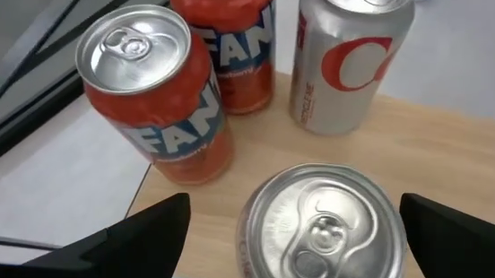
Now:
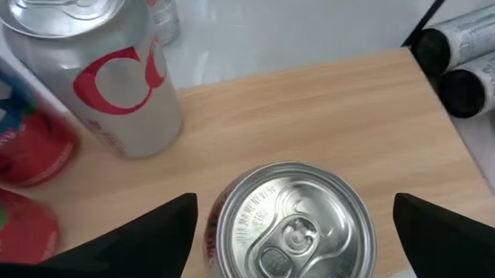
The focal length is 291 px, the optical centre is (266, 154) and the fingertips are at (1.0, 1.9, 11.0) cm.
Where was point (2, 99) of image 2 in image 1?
[264, 42]
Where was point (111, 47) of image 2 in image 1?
[377, 32]
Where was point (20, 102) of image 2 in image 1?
[268, 50]
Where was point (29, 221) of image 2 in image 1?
[225, 139]
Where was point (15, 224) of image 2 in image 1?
[222, 136]
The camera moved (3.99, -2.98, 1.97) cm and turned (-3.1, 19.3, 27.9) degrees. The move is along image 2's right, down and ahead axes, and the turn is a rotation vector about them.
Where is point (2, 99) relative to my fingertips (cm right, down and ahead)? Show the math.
Same point in image 1: (264, 42)
Lens distortion: small
With the camera's turn undone = (264, 42) rotated by (3.1, -19.3, -27.9) degrees = (100, 53)
Disparity in x = 100 - 2 = 98 px
Pixels from centre = 100 - 266 = -166 px
Depth = (focal length * move right - pixels from centre * move ahead) / disparity = (291 * 3.99 - (-166) * 1.97) / 98 = (1161.09 - (-327.02)) / 98 = 1488.11 / 98 = 15.2 cm
Right of the camera ~ -14.0 cm
Down from the camera ~ -2.9 cm
Offset = (right, down, depth) - fingertips = (-14.0, -2.9, 15.2) - (1.0, 1.9, 11.0) = (-15.0, -4.8, 4.2) cm
Between the fingers? no
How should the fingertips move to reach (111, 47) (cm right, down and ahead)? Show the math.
Same point in image 1: (377, 32)
Lens distortion: small
With the camera's turn undone = (377, 32) rotated by (3.1, -19.3, -27.9) degrees = (207, 3)
Disparity in x = 207 - 111 = 96 px
Pixels from centre = 207 - 266 = -59 px
Depth = (focal length * move right - pixels from centre * move ahead) / disparity = (291 * 3.99 - (-59) * 1.97) / 96 = (1161.09 - (-116.23)) / 96 = 1277.32 / 96 = 13.3 cm
Right of the camera = (x - centre x) * depth / focal length = (111 - 266) * 13.3 / 291 = -7.1 cm
Down from the camera = (y - centre y) * depth / focal length = (47 - 154) * 13.3 / 291 = -4.9 cm
Offset = (right, down, depth) - fingertips = (-7.1, -4.9, 13.3) - (1.0, 1.9, 11.0) = (-8.1, -6.8, 2.3) cm
Between the fingers? no
